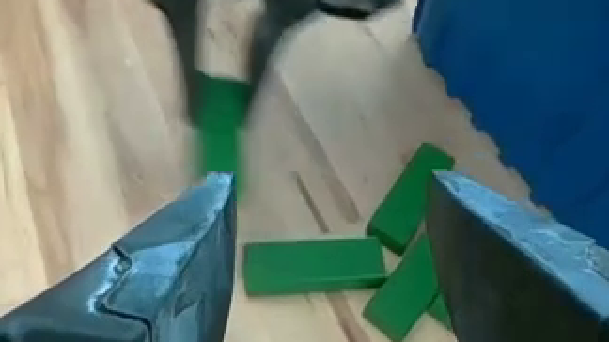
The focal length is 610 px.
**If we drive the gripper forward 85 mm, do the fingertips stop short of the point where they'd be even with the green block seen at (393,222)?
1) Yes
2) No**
1

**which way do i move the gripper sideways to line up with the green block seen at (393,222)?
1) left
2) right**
2

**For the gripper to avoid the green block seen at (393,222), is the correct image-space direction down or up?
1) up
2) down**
1

